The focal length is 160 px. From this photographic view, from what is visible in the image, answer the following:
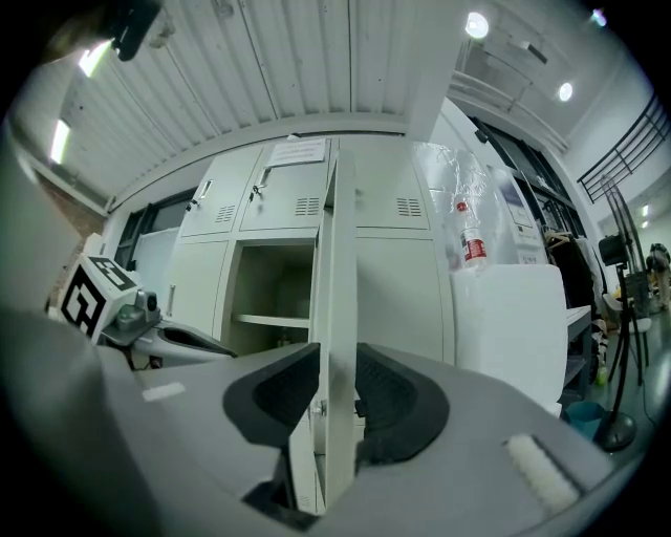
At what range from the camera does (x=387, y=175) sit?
0.45 metres

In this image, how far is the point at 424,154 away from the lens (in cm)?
50.4

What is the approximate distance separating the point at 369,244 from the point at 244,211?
1.297ft

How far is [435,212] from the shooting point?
40.6 cm

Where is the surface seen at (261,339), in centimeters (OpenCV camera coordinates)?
(-29.2, 27.8, 53.5)

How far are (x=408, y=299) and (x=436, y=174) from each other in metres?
0.47

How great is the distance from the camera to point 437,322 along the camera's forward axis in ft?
1.05

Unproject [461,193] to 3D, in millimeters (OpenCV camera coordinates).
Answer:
(448, -264, 461)

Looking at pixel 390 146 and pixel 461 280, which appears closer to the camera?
pixel 461 280

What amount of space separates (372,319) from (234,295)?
1.223 feet

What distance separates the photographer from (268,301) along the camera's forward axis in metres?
0.64

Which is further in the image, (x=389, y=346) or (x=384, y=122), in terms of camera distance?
(x=384, y=122)

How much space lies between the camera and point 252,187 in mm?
473

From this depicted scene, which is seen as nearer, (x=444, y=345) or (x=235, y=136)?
(x=444, y=345)

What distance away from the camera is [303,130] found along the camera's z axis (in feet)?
3.85

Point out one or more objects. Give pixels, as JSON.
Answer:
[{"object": "locker door", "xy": [339, 262]}]

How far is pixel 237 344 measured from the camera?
39.1 cm

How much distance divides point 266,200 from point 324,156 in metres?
0.26
